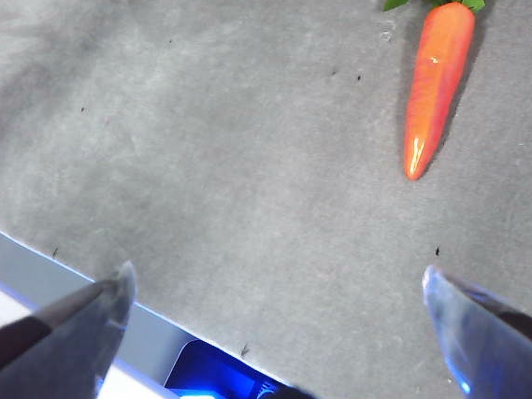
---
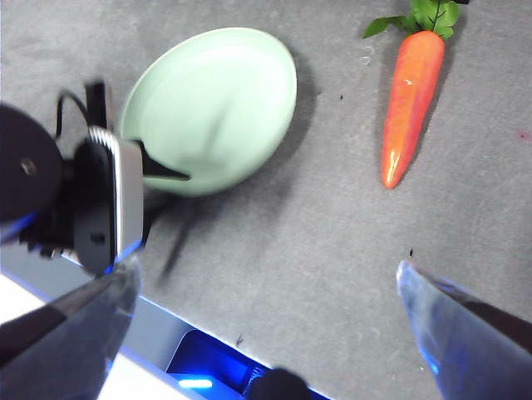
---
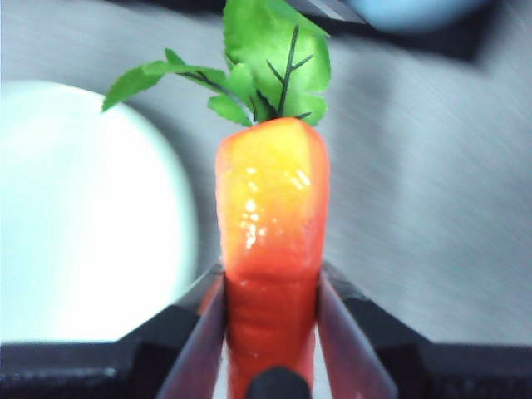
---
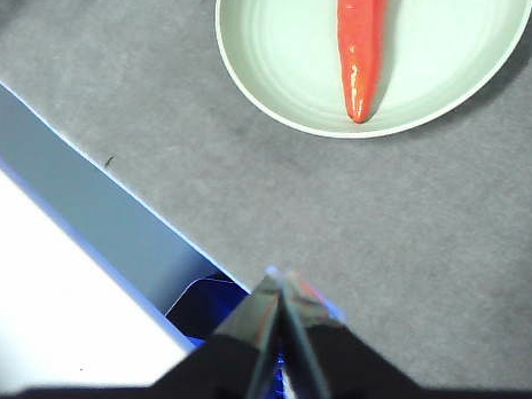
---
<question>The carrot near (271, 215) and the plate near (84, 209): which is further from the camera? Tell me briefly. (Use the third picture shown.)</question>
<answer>Looks like the plate.</answer>
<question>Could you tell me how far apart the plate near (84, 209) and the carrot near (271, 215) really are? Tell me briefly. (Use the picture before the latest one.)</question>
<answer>Straight line: 16.9 cm.</answer>
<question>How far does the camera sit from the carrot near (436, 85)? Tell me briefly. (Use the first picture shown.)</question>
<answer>Roughly 30.9 cm from the viewpoint.</answer>
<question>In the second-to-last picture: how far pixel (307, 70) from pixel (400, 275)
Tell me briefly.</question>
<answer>approx 11.9 cm</answer>
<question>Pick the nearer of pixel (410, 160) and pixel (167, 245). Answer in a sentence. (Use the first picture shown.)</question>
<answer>Pixel (410, 160) is closest.</answer>
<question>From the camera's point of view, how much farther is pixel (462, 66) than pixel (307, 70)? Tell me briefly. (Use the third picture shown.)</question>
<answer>Just about 9.0 cm.</answer>
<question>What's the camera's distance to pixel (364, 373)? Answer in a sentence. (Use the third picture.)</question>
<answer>Pixel (364, 373) sits about 7.9 cm away.</answer>
